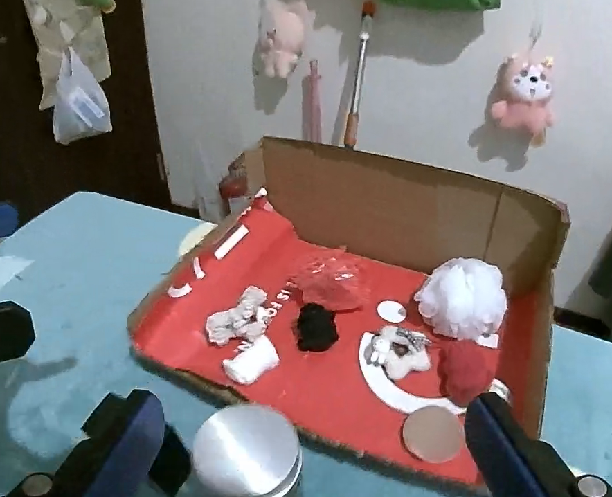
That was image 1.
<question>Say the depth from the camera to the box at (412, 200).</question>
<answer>Somewhere near 45.3 centimetres.</answer>
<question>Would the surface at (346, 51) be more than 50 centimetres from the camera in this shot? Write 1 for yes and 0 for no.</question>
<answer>1</answer>
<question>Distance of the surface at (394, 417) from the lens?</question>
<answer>I'd estimate 34.2 centimetres.</answer>
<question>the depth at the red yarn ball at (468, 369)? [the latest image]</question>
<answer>I'd say 34.3 centimetres.</answer>
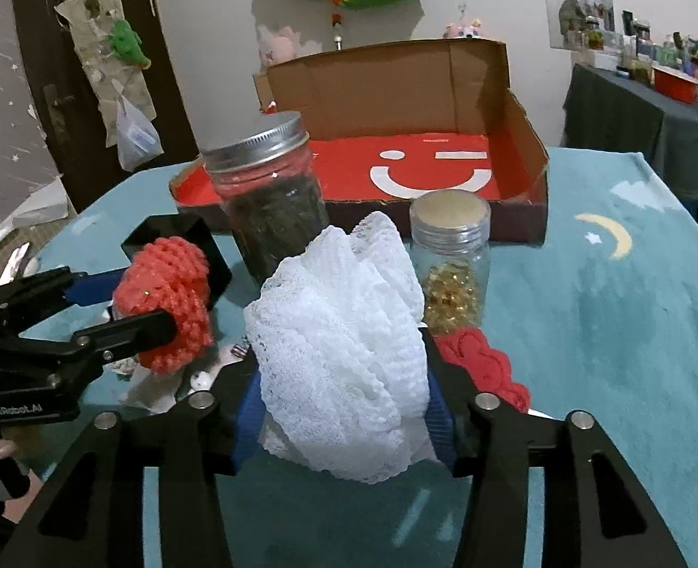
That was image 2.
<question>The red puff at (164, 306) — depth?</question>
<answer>The red puff at (164, 306) sits about 14.5 centimetres away.</answer>
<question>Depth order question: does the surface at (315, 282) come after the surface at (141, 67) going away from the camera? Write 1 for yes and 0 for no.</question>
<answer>0</answer>
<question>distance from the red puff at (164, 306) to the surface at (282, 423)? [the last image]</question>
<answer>9.6 centimetres</answer>
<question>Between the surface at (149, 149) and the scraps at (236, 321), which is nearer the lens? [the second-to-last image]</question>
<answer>The scraps at (236, 321) are nearer.</answer>
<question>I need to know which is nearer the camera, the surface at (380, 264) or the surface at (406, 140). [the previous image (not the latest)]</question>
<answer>Pretty sure it's the surface at (380, 264).</answer>
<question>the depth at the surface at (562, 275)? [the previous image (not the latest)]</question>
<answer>128.1 centimetres.</answer>
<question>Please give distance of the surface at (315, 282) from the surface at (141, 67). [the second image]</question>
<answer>About 164.8 centimetres.</answer>
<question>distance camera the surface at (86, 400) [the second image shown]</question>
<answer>Close to 18.4 centimetres.</answer>
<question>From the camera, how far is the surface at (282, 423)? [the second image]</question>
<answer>Looks like 8.5 centimetres.</answer>
